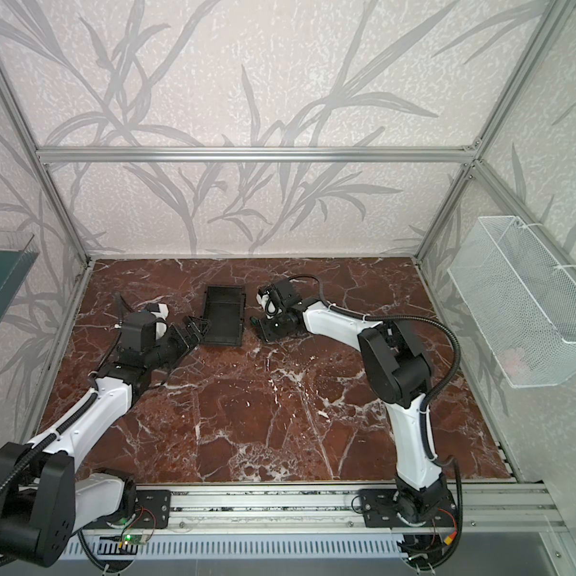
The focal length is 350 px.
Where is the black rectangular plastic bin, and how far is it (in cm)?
(208, 329), 80.4 cm
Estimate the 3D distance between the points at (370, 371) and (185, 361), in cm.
54.2
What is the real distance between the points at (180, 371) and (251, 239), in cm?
52.0
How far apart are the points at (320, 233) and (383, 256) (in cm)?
25.3
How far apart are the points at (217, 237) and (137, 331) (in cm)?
63.8
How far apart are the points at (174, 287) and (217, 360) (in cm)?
30.8
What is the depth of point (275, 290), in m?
0.855
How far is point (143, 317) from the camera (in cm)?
68.9
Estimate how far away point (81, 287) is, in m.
1.192
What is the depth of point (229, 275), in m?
1.191
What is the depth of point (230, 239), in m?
1.224
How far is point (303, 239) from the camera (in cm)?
123.2
